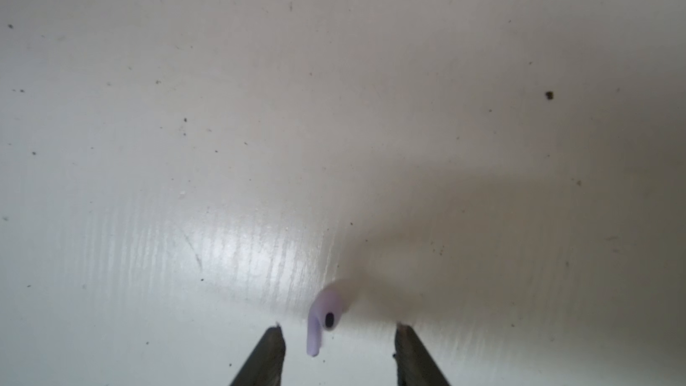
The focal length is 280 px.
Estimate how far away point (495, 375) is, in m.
0.129
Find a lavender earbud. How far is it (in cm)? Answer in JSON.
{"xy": [327, 309], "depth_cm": 13.3}
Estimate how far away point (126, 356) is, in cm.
14.2
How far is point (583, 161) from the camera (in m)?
0.119
